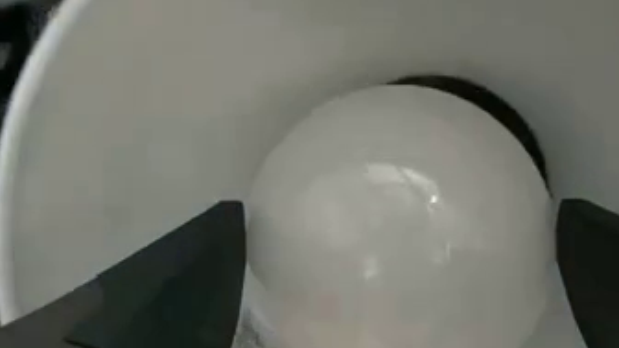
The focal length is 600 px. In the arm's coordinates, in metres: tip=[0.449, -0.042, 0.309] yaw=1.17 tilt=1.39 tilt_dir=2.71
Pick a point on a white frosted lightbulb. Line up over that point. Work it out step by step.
White frosted lightbulb: at (393, 223)
Going straight down, the gripper lands at: (407, 226)
Offset right in the picture: about -0.003 m
Offset up in the picture: about -0.005 m
Picture right, in the arm's axes = (cos(yaw), sin(yaw)) = (cos(1.17), sin(1.17)) = (0.390, 0.921)
Picture up, in the arm's axes = (-sin(yaw), cos(yaw)) = (-0.921, 0.390)
Move = offset right * picture right + offset up * picture up = -0.003 * (0.390, 0.921) + (-0.005) * (-0.921, 0.390) = (0.003, -0.005) m
Target = tip + move = (0.449, -0.042) + (0.003, -0.005) = (0.452, -0.047) m
Length of the move = sqrt(0.003^2 + (-0.005)^2) = 0.006 m
Lined up before moving (within 0.02 m)? 0.006 < 0.02, so yes
